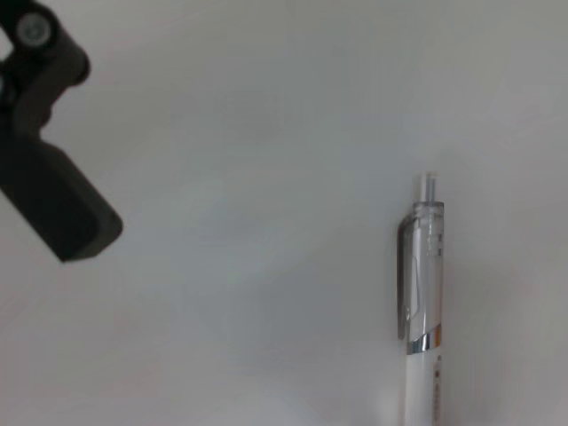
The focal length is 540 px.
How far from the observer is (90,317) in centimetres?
19.5

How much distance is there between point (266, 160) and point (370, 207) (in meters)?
0.04

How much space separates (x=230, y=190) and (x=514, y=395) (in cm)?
12.4

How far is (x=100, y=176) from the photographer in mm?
199

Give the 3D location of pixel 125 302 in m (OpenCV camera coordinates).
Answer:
(-0.059, 0.032, 0.195)

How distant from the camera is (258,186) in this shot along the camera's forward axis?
0.20 metres

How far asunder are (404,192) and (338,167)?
0.03m

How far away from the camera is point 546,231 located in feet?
0.64

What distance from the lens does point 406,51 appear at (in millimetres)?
201

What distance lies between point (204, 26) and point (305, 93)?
0.05m

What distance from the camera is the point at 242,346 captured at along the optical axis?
7.61 inches

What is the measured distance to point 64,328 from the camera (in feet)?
0.64

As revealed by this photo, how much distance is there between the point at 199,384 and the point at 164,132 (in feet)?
0.30

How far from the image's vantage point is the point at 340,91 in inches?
7.90

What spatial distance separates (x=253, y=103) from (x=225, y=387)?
104 millimetres

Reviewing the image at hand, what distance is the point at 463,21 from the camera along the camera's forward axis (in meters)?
0.20

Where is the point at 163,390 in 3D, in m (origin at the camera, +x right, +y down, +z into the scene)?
(-0.045, 0.063, 0.192)

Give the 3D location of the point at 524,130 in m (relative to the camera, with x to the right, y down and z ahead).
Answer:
(0.086, -0.031, 0.198)
